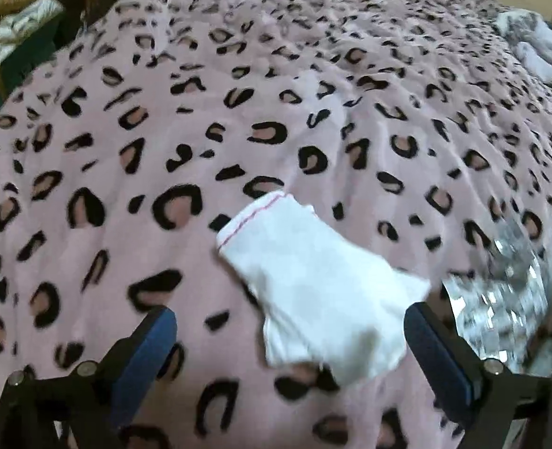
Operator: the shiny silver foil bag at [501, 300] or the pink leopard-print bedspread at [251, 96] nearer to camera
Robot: the shiny silver foil bag
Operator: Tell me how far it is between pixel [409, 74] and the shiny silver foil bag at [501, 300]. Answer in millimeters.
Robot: 308 mm
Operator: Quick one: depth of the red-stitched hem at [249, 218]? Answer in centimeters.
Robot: 17.5 cm
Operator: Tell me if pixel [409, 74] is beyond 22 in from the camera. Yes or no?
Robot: no
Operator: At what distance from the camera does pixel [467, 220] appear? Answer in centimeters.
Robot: 21.5 cm
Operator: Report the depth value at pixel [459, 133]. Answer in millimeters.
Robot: 274 mm
